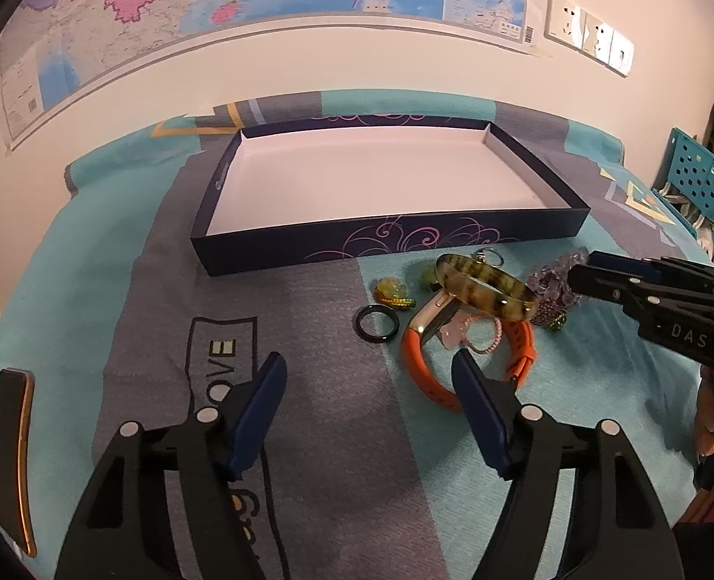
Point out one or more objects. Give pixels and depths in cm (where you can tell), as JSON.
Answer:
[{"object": "box", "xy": [389, 244], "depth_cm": 17.9}, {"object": "amber bangle", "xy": [485, 289]}, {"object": "orange band", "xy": [420, 368]}]

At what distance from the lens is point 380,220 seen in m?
0.162

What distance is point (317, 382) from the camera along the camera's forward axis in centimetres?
13.3

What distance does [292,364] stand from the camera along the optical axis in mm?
138

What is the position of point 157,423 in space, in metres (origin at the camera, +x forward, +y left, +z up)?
(0.111, 0.100, -0.067)

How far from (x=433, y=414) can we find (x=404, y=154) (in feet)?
0.817

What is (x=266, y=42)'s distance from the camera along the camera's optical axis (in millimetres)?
253

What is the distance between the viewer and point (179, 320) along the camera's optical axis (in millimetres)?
151

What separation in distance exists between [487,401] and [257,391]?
71 mm

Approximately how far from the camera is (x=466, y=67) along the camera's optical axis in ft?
1.004

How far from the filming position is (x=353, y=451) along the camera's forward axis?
0.112 meters

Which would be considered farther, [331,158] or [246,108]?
[246,108]

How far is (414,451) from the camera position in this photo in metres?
0.112

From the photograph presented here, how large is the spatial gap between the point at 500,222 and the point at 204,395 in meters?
0.204

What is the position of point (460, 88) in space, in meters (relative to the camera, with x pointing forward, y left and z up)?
(0.331, -0.146, 0.289)

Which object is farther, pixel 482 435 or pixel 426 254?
pixel 426 254

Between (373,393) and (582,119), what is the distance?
601 mm

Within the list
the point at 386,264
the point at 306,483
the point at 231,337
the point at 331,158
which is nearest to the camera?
the point at 306,483
